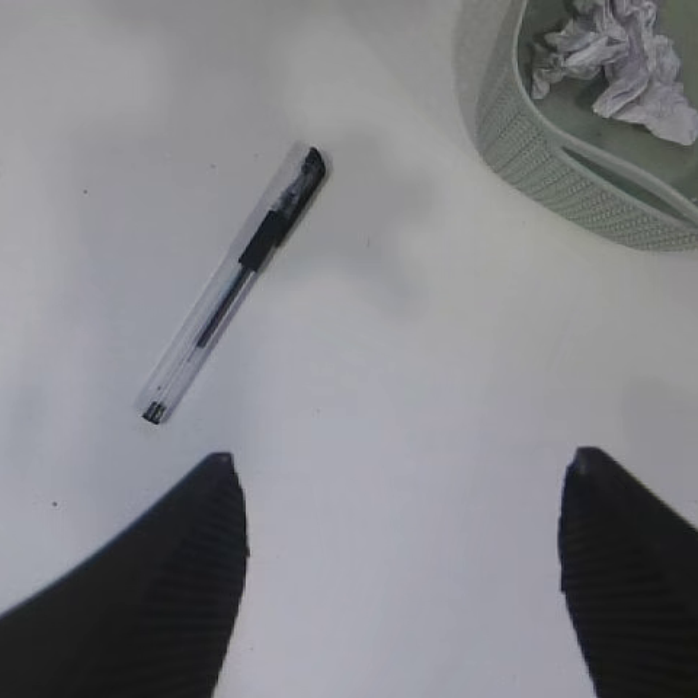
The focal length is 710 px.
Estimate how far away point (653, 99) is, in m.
0.369
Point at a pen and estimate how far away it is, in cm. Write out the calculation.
Location: (231, 282)
Edges: (146, 421), (317, 151)
Apparent span = sqrt((317 - 146)^2 + (421 - 151)^2) = 320 px
True span ≈ 15.1 cm
Distance from the camera = focal length * true span / apparent span = 710 * 15.1 / 320 = 33.5 cm
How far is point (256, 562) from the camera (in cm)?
32.9
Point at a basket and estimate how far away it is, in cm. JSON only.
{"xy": [624, 202], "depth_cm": 31.0}
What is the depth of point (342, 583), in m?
0.336
